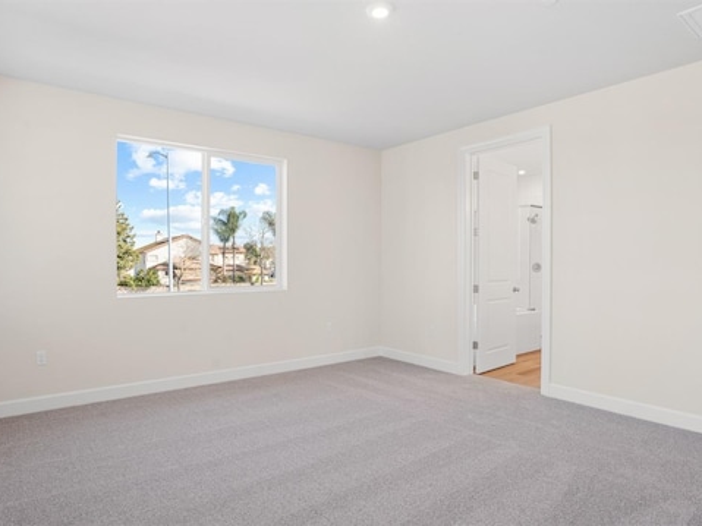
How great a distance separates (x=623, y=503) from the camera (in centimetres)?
234

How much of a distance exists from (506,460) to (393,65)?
2.64 m

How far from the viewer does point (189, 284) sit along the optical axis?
4407 mm

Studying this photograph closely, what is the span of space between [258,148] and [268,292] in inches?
58.2

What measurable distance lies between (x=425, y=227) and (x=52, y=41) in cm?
376

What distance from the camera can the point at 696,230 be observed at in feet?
10.9

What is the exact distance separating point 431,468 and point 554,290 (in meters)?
2.11

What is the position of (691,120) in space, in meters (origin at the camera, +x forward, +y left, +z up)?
(3.35, -2.34, 0.98)

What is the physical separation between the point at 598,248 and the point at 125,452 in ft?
12.2

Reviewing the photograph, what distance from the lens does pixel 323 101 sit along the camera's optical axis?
4.01 m

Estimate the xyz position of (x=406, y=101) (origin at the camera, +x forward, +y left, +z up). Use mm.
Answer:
(4022, -468, 1370)

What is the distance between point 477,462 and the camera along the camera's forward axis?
2.77m

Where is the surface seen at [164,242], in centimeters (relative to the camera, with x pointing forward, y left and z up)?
(427, 172, 19)

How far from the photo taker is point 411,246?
5.46 metres

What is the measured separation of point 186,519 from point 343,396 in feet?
6.80

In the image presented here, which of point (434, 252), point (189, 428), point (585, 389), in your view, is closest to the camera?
point (189, 428)

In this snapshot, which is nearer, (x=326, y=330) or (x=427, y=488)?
(x=427, y=488)

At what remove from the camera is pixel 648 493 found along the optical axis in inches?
96.5

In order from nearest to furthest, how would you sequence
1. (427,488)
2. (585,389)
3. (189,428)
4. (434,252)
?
(427,488) < (189,428) < (585,389) < (434,252)

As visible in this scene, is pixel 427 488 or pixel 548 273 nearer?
pixel 427 488

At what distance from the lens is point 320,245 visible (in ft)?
17.3

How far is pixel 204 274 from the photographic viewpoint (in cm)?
447
